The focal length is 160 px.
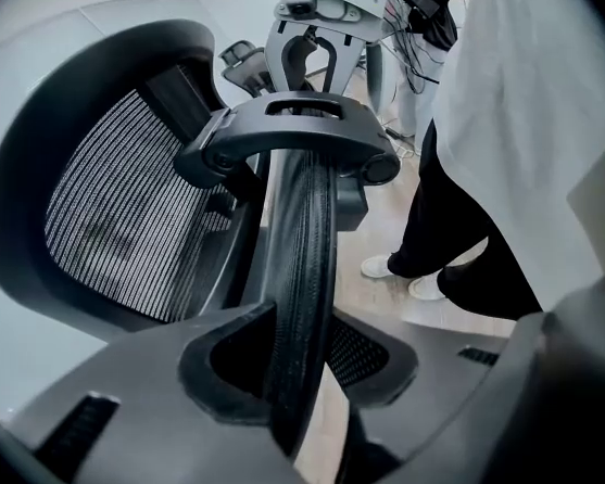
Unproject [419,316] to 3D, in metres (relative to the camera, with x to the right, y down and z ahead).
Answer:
(0.554, 0.361, 0.660)

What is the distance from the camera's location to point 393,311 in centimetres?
72.2

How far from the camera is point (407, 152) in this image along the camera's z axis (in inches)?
39.55

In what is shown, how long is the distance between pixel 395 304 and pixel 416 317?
4.64 inches

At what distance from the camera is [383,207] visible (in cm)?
93.8

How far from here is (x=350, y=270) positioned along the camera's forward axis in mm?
890

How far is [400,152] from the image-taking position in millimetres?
1034

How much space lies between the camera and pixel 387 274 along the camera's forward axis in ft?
2.57

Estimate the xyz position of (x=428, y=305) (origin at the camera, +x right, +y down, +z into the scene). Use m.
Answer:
(0.600, 0.313, 0.660)

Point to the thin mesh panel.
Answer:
[302, 224]

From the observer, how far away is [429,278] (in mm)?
692

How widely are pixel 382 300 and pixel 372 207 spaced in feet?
1.79

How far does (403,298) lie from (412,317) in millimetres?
98

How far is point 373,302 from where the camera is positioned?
0.78 m
